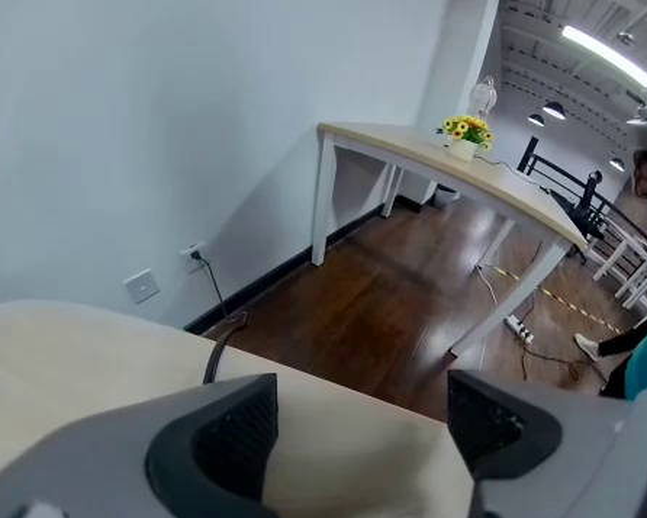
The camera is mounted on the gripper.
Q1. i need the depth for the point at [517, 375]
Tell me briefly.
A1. In camera coordinates, the point at [517, 375] has a depth of 70.1 centimeters.

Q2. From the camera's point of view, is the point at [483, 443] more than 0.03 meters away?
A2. yes

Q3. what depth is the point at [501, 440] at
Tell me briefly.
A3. The estimated depth of the point at [501, 440] from the camera is 4.0 centimeters.

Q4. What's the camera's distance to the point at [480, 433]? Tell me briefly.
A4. The z-distance from the camera to the point at [480, 433] is 5.1 centimeters.

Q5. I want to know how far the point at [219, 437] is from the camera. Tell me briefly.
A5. The camera is separated from the point at [219, 437] by 4.8 centimeters.

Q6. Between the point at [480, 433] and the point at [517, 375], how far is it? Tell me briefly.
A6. Between the point at [517, 375] and the point at [480, 433], the distance is 114.8 centimeters.

